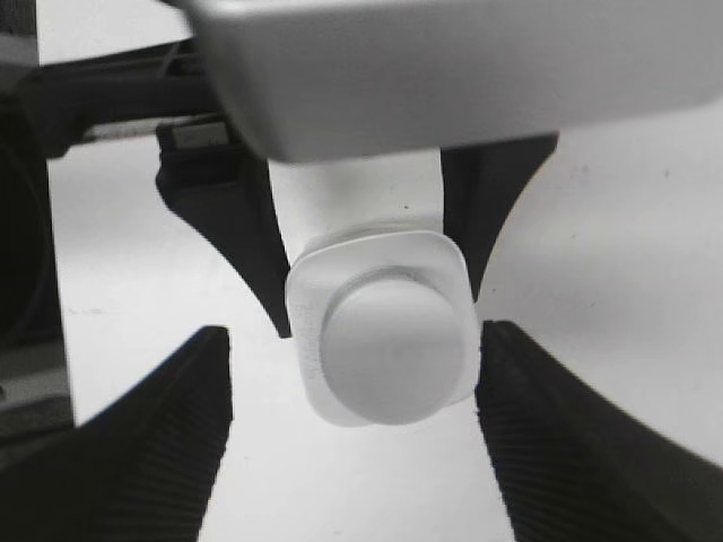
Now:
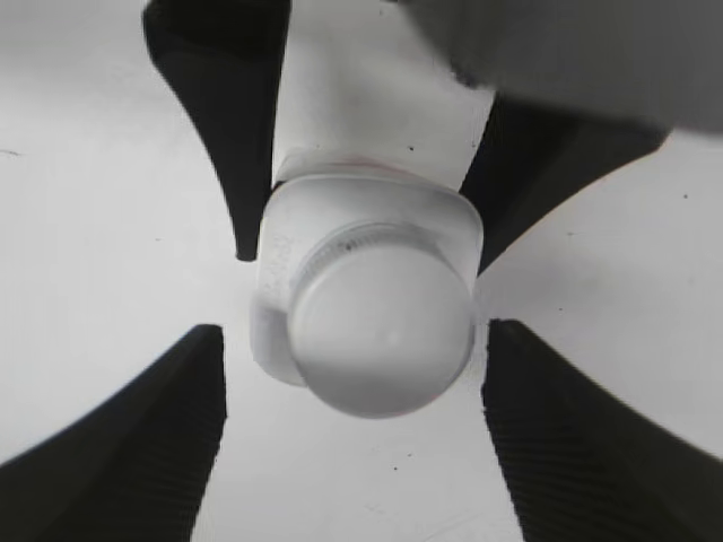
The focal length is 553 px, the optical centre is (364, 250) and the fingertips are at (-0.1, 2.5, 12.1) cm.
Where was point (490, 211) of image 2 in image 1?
[460, 236]
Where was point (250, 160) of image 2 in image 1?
[258, 257]
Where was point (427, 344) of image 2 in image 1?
[426, 351]
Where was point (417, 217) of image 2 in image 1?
[400, 259]
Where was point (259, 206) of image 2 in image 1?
[280, 290]
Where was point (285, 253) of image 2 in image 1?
[308, 318]
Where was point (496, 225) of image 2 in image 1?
[466, 244]
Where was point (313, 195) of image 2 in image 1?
[316, 267]
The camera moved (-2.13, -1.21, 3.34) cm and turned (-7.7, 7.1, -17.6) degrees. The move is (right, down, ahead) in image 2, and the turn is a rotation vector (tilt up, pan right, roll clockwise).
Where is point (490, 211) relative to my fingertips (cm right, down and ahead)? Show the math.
Match in image 1: (460, 236)
Lens distortion: small
With the camera's turn undone = (460, 236) rotated by (7.7, -7.1, 17.6) degrees = (403, 182)
Shift in x = 403 - 490 = -87 px
Pixels from centre = 403 - 364 = 39 px
Depth = (focal length * move right - pixels from centre * move ahead) / shift = (553 * (-2.13) - 39 * 3.34) / (-87) = (-1177.89 - 130.26) / (-87) = -1308.15 / (-87) = 15.0 cm
Right of the camera = (x - centre x) * depth / focal length = (490 - 364) * 15.0 / 553 = 3.4 cm
Down from the camera = (y - centre y) * depth / focal length = (211 - 250) * 15.0 / 553 = -1.1 cm
Offset = (right, down, depth) - fingertips = (3.4, -1.1, 15.0) - (-0.1, 2.5, 12.1) = (3.5, -3.6, 2.9) cm
Between the fingers? no
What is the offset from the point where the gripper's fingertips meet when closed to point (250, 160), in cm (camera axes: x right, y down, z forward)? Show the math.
Match in image 1: (258, 257)
Lens distortion: small
With the camera's turn undone = (258, 257) rotated by (7.7, -7.1, 17.6) degrees = (199, 138)
Shift in x = 199 - 250 = -51 px
Pixels from centre = 199 - 364 = -165 px
Depth = (focal length * move right - pixels from centre * move ahead) / shift = (553 * (-2.13) - (-165) * 3.34) / (-51) = (-1177.89 - (-551.1)) / (-51) = -626.79 / (-51) = 12.3 cm
Right of the camera = (x - centre x) * depth / focal length = (250 - 364) * 12.3 / 553 = -2.5 cm
Down from the camera = (y - centre y) * depth / focal length = (160 - 250) * 12.3 / 553 = -2.0 cm
Offset = (right, down, depth) - fingertips = (-2.5, -2.0, 12.3) - (-0.1, 2.5, 12.1) = (-2.4, -4.5, 0.2) cm
Between the fingers? no
